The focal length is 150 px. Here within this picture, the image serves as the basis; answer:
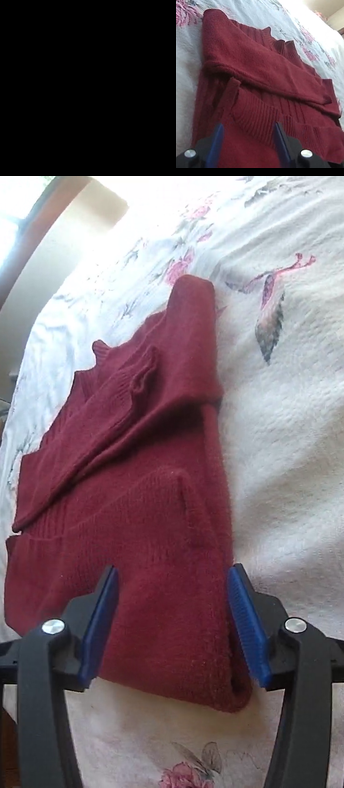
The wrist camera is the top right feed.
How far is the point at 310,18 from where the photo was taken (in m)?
1.167

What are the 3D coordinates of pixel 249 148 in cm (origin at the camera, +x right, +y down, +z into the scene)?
(-1.3, 8.4, 17.8)

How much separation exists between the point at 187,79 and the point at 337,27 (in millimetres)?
2152

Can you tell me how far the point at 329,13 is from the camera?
190.2 centimetres

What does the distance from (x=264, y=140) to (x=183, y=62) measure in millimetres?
164

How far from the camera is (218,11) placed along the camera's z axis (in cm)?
27.8

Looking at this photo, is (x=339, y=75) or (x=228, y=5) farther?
(x=339, y=75)

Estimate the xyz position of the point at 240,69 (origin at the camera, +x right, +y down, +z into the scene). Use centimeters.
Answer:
(-3.1, -2.3, 23.1)

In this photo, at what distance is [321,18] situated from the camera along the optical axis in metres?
1.723

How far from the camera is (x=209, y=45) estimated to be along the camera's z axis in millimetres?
220

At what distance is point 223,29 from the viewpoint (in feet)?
0.877

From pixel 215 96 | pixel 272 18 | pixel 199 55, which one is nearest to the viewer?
pixel 215 96

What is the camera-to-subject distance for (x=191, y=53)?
0.701 feet

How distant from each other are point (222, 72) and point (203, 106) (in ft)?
0.196

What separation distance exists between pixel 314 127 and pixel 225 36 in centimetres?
28.1

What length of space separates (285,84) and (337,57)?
891 millimetres

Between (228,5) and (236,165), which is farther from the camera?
(228,5)

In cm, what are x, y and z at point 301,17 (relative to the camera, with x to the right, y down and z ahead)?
(30.6, -48.4, 96.6)

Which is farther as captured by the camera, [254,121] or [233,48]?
[233,48]

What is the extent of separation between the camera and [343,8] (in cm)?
177.4

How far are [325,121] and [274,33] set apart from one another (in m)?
0.352

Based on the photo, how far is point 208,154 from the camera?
7.5cm

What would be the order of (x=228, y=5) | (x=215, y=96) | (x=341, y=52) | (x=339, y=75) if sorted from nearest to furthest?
(x=215, y=96), (x=228, y=5), (x=339, y=75), (x=341, y=52)
